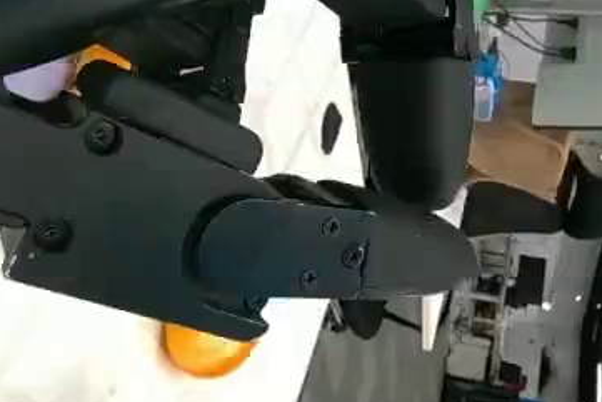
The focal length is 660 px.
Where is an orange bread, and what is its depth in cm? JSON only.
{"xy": [207, 351], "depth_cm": 41.1}
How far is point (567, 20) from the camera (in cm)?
151.9
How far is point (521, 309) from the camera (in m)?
5.825
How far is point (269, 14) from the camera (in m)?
0.541
